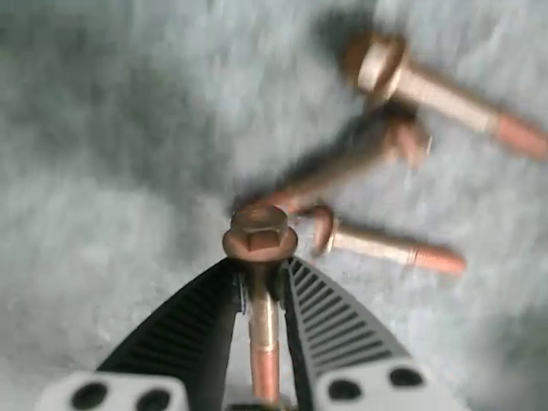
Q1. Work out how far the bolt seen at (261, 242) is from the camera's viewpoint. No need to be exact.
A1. 4 in

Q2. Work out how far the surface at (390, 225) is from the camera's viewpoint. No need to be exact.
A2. 6 in

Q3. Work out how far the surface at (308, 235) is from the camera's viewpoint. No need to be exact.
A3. 6 in

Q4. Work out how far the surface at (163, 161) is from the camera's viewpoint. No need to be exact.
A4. 5 in

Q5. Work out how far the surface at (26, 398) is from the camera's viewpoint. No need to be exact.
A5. 10 in

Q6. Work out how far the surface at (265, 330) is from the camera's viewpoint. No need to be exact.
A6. 5 in

